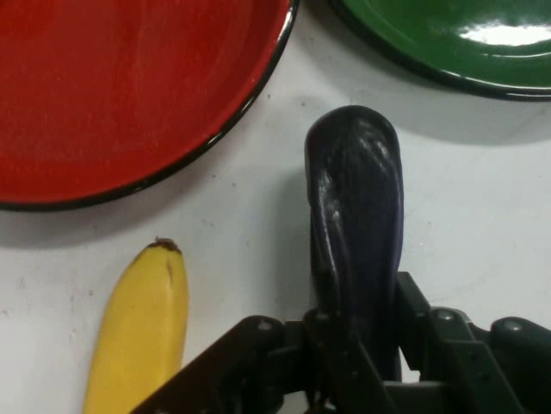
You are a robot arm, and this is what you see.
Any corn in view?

Nope.

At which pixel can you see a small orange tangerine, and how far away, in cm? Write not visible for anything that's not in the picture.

not visible

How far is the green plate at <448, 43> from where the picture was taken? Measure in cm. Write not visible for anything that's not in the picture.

24.1

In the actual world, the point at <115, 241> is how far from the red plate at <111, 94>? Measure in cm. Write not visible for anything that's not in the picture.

7.0

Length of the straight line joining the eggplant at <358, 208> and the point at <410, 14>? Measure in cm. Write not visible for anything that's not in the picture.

12.1

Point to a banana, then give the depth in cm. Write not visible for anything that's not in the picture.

<143, 319>, 18.8 cm

